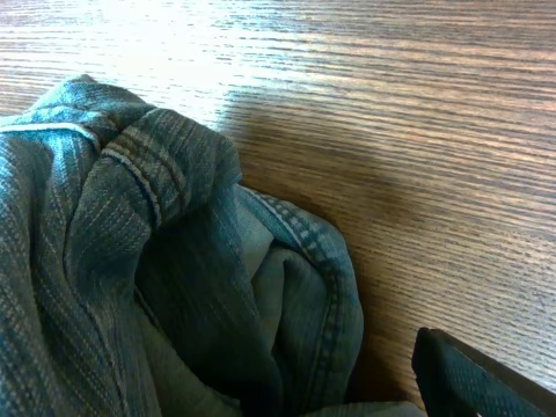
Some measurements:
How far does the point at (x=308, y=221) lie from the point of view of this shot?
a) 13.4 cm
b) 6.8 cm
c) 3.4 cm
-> a)
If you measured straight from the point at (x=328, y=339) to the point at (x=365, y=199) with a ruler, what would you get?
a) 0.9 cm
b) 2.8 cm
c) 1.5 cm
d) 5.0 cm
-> d)
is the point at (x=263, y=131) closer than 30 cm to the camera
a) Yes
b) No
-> a)
